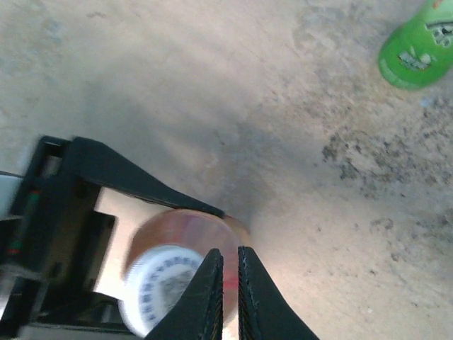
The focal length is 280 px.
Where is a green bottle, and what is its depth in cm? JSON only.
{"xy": [415, 56], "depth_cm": 25.5}
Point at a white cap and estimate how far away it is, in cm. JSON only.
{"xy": [159, 275], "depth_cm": 10.4}
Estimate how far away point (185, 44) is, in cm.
32.9
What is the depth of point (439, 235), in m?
0.27
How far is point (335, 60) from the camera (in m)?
0.31
